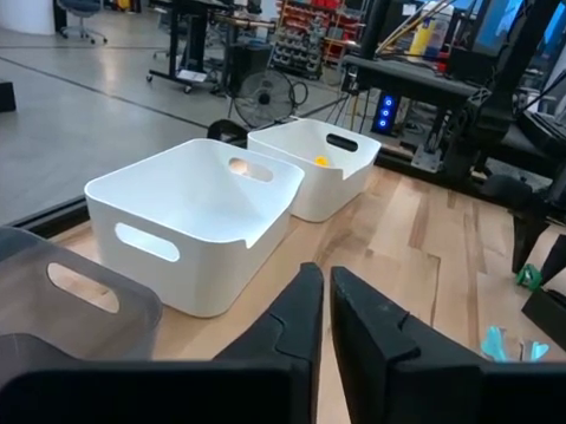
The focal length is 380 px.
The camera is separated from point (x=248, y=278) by 0.36 m.
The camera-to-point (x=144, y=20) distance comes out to 5.08 m.
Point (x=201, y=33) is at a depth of 3.41 m.
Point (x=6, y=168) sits 1.86 m from the camera.
